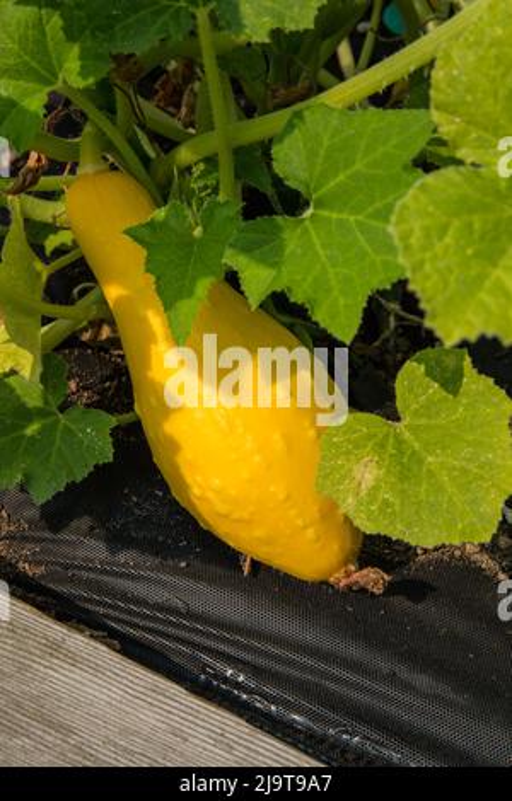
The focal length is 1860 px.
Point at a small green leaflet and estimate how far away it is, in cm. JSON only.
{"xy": [335, 212], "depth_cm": 80.7}
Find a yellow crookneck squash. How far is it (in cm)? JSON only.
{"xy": [217, 440], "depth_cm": 88.7}
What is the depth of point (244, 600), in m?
0.951
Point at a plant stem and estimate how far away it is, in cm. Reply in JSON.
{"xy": [217, 106], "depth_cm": 85.5}
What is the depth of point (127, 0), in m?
0.805
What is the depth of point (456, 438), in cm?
86.8
